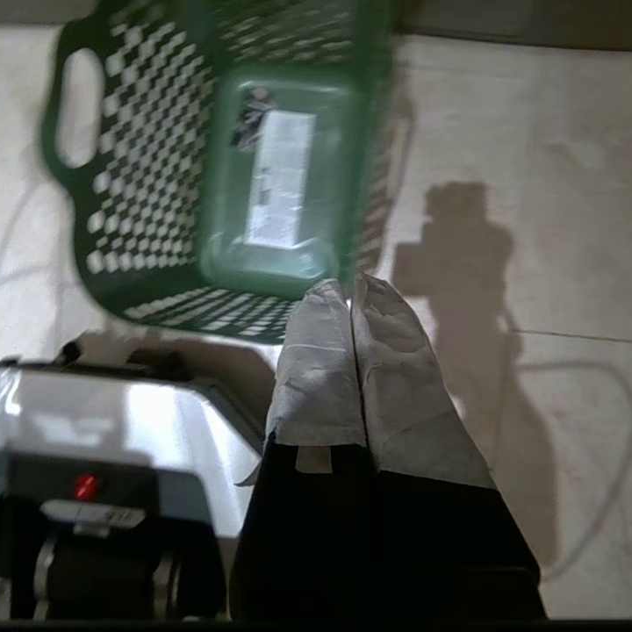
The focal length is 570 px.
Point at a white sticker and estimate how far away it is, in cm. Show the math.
Location: (289, 125)
Opposite edges: (269, 247), (288, 111)
Span in pixels = sqrt((288 - 269)^2 + (247 - 111)^2) = 137 px
Actual span: about 19.2 cm
Depth = focal length * actual span / span in pixels = 570 * 19.2 / 137 = 79.9 cm
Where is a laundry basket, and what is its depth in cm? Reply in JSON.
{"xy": [219, 190], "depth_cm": 81.3}
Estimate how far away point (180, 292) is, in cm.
72.4
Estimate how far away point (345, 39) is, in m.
0.690
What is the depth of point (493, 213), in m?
0.779
